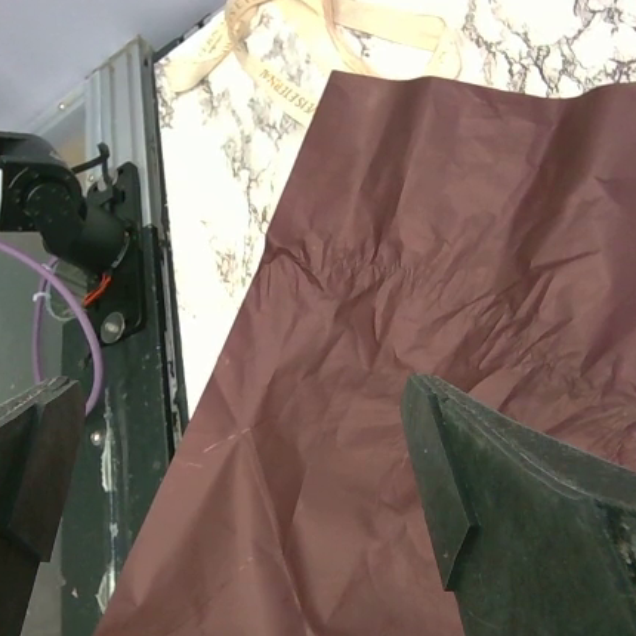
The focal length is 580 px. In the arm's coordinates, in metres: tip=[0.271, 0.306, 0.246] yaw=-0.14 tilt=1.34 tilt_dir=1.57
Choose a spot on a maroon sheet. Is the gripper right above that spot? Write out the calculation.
Maroon sheet: pixel (527, 250)
Where the gripper would land: (468, 491)
Error right in the image ≈ 0.058 m
Error up in the image ≈ 0.134 m
Image right, in the arm's axes = (cos(yaw), sin(yaw)) = (cos(-0.14), sin(-0.14)) = (0.990, -0.140)
Image up, in the arm's axes = (-sin(yaw), cos(yaw)) = (0.140, 0.990)
Move = error right * image right + error up * image up = 0.058 * (0.990, -0.140) + 0.134 * (0.140, 0.990) = (0.076, 0.125) m
New position = tip + move = (0.271, 0.306) + (0.076, 0.125) = (0.347, 0.431) m
Length of the move = sqrt(0.076^2 + 0.125^2) = 0.146 m
Lined up (within 0.02 m)? 0.146 >= 0.02, so no
